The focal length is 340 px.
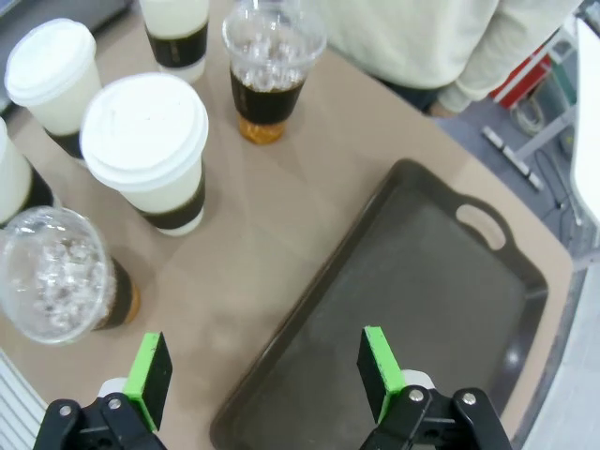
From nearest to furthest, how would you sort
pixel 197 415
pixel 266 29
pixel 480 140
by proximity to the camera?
pixel 266 29 < pixel 197 415 < pixel 480 140

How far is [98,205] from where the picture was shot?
33.6 cm

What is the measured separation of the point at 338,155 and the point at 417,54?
238mm

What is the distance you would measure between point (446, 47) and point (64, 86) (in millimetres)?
502

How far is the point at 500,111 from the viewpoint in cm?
175.3

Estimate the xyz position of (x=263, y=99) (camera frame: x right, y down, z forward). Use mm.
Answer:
(-34, -125, 301)

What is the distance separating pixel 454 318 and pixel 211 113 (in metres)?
0.386

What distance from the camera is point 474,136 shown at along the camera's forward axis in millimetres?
1632

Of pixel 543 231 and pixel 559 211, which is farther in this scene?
pixel 559 211

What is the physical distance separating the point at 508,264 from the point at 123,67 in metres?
0.599

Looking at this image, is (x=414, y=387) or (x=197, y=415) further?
(x=197, y=415)

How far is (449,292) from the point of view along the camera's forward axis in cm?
37.8

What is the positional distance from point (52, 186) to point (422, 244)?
45.4 cm

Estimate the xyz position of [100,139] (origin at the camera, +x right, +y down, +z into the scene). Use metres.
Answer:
(-0.126, -0.059, 0.183)

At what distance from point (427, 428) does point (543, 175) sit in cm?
219.9

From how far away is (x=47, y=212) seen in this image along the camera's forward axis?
6.70 inches

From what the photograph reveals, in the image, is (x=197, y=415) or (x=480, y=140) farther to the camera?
(x=480, y=140)

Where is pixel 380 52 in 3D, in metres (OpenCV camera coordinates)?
(0.128, -0.291, 0.484)

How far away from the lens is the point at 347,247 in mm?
349

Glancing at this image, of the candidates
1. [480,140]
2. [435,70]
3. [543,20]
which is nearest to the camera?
[543,20]

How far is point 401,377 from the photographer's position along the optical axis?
0.097m

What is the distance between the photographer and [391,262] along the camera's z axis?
1.232 ft

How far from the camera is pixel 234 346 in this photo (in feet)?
1.059
